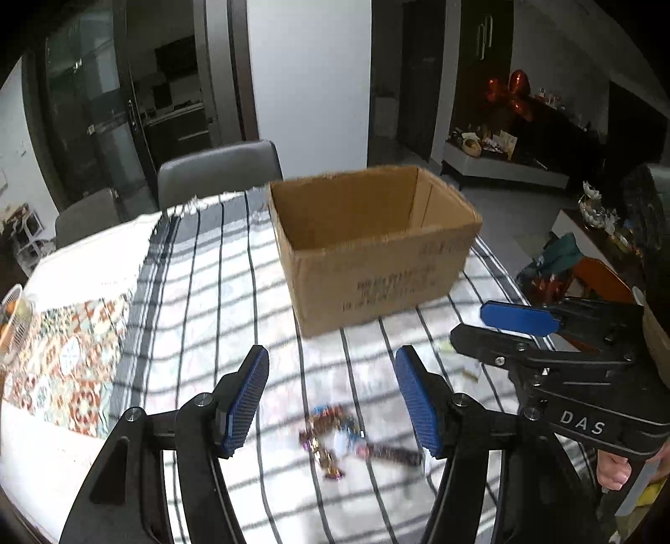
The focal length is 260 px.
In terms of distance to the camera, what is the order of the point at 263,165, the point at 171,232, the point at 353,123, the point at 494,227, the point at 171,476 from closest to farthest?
the point at 171,476
the point at 171,232
the point at 263,165
the point at 353,123
the point at 494,227

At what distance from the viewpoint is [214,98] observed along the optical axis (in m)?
1.084

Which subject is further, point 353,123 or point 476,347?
point 353,123

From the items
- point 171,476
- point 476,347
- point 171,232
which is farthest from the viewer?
point 171,232

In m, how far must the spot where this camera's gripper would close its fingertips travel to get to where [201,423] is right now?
0.077

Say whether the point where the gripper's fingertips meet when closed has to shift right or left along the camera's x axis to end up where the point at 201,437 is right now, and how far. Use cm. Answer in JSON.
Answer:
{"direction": "left", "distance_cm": 4.0}

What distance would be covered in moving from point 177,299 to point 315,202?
0.913 feet

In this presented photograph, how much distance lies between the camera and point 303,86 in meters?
0.989

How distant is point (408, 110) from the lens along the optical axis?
8.485 ft

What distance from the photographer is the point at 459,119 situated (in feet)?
6.126

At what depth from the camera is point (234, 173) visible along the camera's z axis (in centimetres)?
61.8

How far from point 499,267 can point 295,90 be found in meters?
1.202

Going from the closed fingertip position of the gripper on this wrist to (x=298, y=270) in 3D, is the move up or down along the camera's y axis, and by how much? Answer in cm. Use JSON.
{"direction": "up", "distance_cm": 4.8}

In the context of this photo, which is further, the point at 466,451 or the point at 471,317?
the point at 471,317

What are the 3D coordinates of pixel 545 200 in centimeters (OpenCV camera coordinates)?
(257.5, -101.3, 217.7)

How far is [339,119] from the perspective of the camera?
1160 mm

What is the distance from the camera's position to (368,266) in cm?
25.5

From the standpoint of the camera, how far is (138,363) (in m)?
0.297

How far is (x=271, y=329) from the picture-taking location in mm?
344

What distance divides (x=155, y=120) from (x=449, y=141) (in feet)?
10.979

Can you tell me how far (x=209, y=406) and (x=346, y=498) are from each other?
0.229 meters

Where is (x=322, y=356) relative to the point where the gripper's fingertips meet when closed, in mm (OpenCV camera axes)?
(-12, 56, 186)

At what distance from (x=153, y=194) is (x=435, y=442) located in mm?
1827

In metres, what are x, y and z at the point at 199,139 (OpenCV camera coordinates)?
(-1.632, -1.789, 2.509)

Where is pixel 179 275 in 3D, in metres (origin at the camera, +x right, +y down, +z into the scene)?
(-0.282, -0.017, 0.416)

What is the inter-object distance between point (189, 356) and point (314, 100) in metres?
1.278

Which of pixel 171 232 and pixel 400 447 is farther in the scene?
pixel 171 232
